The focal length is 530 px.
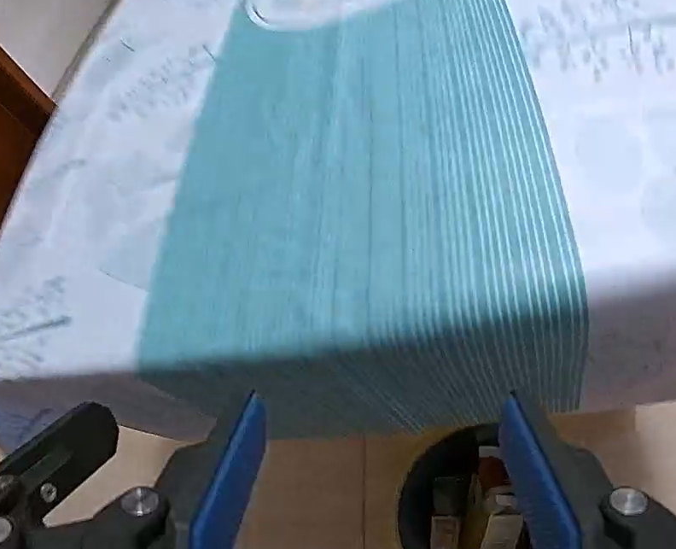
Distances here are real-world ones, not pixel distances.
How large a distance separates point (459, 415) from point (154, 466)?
0.91m

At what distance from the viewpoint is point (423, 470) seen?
1.976 ft

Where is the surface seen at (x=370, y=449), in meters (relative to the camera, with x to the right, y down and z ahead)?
(0.051, 0.297, 0.852)

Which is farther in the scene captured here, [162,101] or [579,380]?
[162,101]

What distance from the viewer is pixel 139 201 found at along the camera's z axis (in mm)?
336

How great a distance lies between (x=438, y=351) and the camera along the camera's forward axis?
0.22 m

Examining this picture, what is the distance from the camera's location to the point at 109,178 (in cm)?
37.2

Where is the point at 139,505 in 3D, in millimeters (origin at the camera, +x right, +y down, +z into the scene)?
(-35, 40, 80)

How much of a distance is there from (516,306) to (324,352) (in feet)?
0.28

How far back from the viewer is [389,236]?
0.785 feet

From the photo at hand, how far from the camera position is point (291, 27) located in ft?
1.22

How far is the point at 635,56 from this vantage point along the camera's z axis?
0.757 ft

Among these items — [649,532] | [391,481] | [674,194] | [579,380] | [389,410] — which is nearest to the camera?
[649,532]

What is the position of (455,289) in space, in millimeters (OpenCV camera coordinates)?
(48, 6, 213)

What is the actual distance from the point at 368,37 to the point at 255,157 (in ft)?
0.37

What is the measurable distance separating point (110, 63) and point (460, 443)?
602mm

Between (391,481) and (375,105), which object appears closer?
(375,105)

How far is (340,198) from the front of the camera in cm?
26.3

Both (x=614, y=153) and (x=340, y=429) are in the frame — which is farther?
(x=340, y=429)

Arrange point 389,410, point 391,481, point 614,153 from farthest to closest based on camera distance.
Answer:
point 391,481 > point 389,410 > point 614,153

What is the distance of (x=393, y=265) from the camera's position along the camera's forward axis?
23.1cm

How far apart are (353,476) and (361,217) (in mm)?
694

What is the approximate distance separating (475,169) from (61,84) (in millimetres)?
2572
